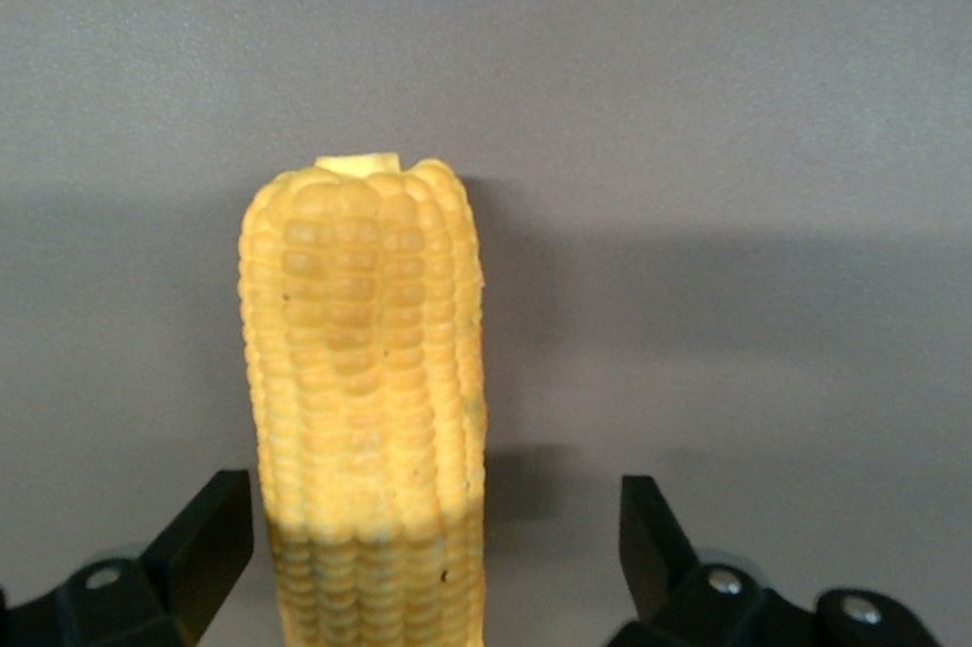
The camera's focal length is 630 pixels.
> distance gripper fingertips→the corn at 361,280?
7.6 cm
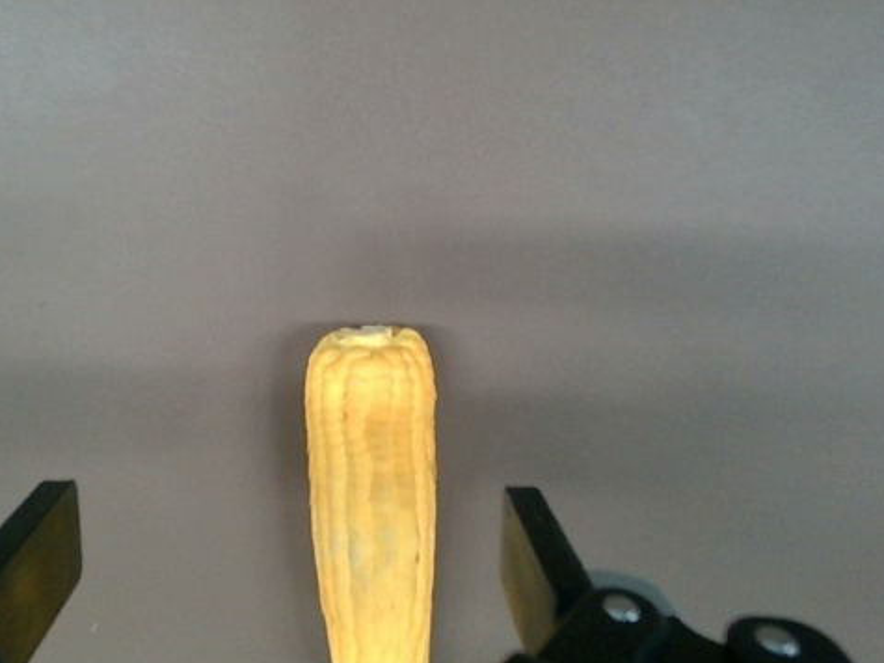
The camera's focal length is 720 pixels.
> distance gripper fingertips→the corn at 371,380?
9.3 cm
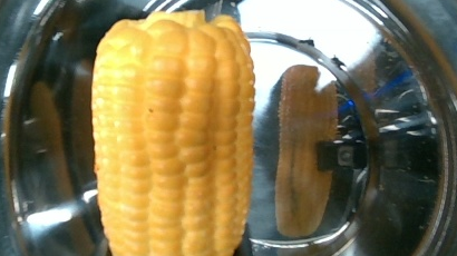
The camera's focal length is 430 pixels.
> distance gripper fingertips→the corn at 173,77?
8.4 cm
